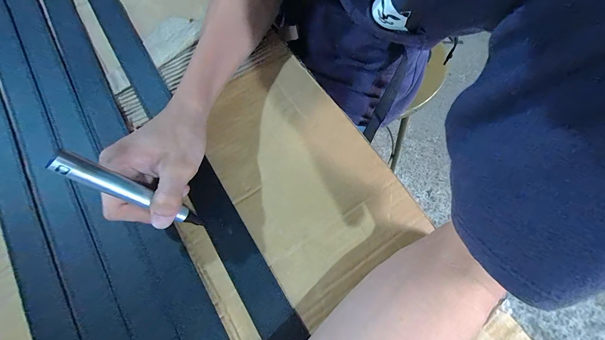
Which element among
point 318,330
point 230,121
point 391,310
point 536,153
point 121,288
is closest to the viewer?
point 536,153

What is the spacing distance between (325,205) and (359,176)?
4.8cm

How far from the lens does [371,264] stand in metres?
0.252

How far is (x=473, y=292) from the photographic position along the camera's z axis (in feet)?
0.592

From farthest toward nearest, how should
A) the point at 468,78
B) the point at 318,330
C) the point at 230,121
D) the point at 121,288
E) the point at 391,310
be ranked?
the point at 468,78 > the point at 230,121 > the point at 121,288 > the point at 318,330 > the point at 391,310

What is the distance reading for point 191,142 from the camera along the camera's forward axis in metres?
0.235

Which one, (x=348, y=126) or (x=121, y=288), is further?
(x=348, y=126)

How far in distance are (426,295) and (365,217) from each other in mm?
91

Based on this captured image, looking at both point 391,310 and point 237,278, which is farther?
point 237,278

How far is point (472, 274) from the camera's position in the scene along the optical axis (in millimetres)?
184

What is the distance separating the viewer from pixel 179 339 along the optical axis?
222 mm

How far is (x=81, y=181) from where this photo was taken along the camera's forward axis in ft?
0.591

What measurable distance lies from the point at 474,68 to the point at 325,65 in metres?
0.954

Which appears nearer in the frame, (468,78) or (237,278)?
(237,278)

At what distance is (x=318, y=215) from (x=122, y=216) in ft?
0.549

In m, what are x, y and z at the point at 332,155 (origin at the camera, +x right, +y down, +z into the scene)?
(0.033, -0.016, 0.294)

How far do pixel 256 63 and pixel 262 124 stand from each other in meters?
0.089

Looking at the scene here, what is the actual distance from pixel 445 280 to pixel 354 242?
86 mm

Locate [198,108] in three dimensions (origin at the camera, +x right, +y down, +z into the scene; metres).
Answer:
(-0.099, -0.058, 0.255)

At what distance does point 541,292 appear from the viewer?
126mm

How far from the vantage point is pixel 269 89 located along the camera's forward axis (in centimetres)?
32.3

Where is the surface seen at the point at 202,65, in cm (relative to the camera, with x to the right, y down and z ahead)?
(-9.9, -10.4, 26.8)

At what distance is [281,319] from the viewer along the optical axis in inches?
9.04
